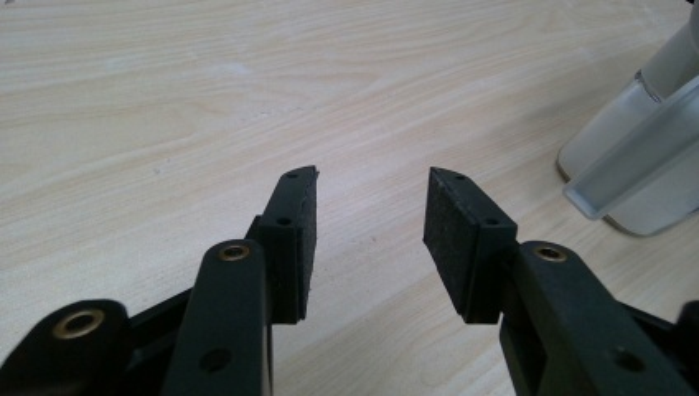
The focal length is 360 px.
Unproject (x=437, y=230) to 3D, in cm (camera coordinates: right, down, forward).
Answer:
(2.6, 1.0, 10.5)

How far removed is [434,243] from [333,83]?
0.154m

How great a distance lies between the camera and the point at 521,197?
207mm

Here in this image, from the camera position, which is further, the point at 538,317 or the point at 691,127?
the point at 691,127

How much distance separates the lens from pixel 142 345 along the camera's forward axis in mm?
64

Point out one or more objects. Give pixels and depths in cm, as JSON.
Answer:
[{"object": "container", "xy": [643, 139], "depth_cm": 14.9}]

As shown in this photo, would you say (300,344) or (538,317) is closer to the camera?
(538,317)

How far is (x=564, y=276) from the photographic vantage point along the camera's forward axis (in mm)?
67

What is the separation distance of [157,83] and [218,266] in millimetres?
174

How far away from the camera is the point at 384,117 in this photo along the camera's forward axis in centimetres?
22.2

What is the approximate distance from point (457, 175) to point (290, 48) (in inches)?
7.21

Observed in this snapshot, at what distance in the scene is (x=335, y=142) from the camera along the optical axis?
0.203 metres

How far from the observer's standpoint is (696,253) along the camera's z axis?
0.684 ft

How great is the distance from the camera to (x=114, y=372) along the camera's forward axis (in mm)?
55

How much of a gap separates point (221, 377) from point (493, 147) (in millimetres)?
217

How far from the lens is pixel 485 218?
82 mm

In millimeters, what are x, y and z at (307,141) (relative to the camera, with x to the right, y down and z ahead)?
(-22, -31, 199)
